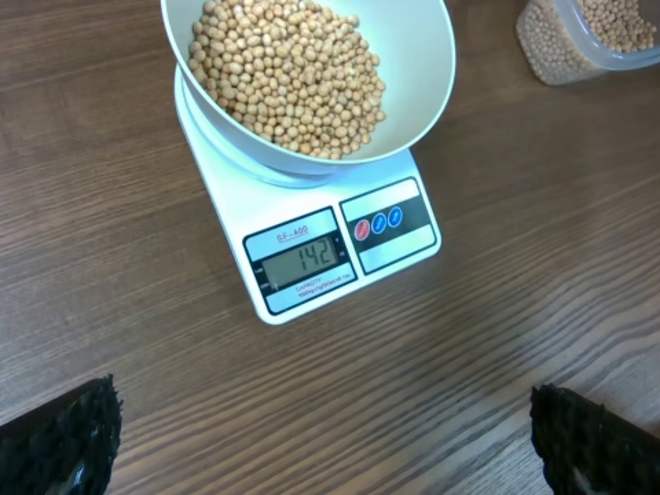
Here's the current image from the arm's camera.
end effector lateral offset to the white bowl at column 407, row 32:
48 mm to the right
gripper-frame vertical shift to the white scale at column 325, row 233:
54 mm down
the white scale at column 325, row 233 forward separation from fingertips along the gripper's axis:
211 mm
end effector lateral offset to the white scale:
7 mm to the left
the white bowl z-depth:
297 mm
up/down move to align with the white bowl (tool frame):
71 mm up
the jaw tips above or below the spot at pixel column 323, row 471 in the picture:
above
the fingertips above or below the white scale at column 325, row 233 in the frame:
below
